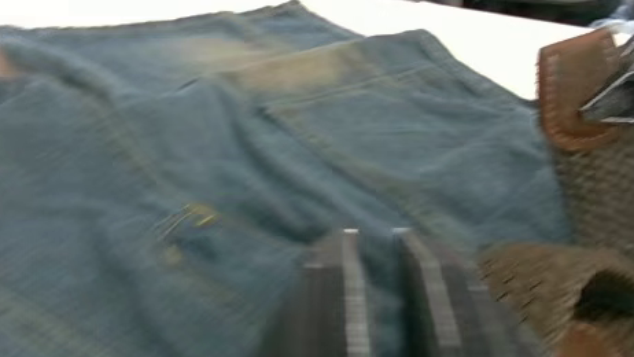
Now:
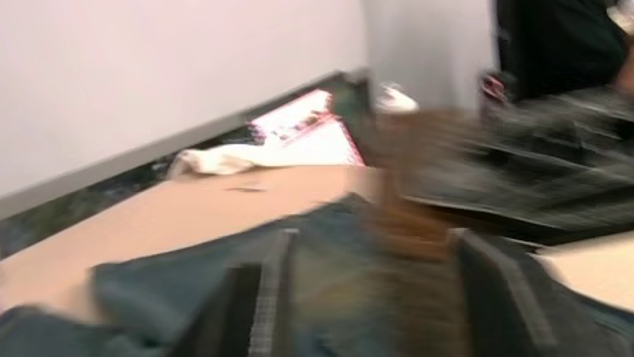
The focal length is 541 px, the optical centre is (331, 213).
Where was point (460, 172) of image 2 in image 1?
moved
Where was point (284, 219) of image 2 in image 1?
[220, 14]
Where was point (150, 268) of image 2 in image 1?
[62, 34]
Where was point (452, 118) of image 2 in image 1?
moved
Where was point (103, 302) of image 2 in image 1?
[4, 53]
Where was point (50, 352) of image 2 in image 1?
out of view
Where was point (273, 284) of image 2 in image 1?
on the gripper
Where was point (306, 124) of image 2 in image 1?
out of view
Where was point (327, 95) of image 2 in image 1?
out of view
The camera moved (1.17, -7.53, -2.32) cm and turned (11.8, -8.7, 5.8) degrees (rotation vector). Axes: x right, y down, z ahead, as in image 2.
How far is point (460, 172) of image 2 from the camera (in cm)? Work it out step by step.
Same point in image 1: it moved, so can't triangulate
Estimated depth ≈ 11.8 cm
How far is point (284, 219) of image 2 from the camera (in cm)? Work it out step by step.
Same point in image 1: (220, 14)
Lens distortion: small
Corrected for the turn = (220, 14) rotated by (-11.8, 8.7, -5.8) degrees = (294, 143)
Parallax in y = 143 − 219 = -76 px
Pixels from centre = 143 − 213 = -70 px
Depth = (focal length × move down − pixels from centre × move ahead) ÷ parallax = (541 × (-7.53) − (-70) × (-2.32)) ÷ (-76) = (-4073.73 − 162.4) ÷ (-76) = -4236.13 ÷ (-76) = 55.7 cm
